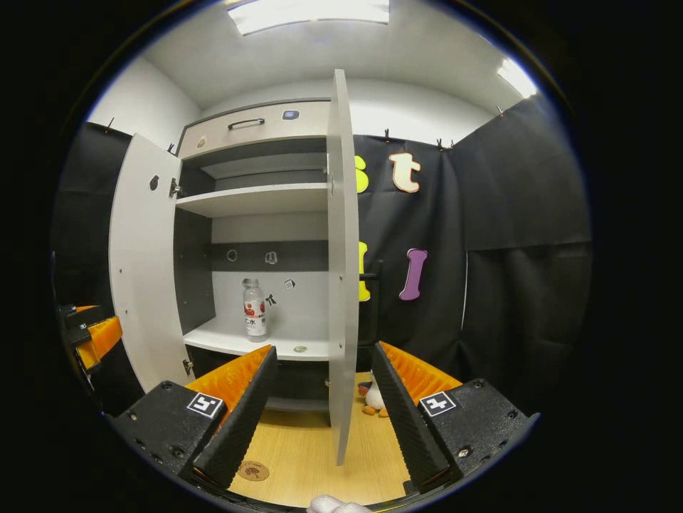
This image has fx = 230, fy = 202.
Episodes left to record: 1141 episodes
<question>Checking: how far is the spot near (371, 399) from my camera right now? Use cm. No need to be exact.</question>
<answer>66 cm</answer>
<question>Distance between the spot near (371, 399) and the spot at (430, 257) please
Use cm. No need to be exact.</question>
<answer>89 cm</answer>
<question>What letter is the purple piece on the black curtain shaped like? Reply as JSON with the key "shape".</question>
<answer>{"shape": "letter I"}</answer>
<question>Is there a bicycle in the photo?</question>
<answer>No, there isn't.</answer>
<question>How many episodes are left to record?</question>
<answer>1141 episodes</answer>
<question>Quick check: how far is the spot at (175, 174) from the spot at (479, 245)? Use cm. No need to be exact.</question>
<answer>149 cm</answer>
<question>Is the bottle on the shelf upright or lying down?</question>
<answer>The bottle is standing upright.</answer>
